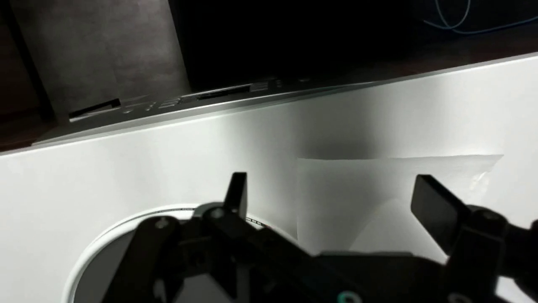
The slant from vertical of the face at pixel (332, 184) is 87 degrees.
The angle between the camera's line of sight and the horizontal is 74 degrees.
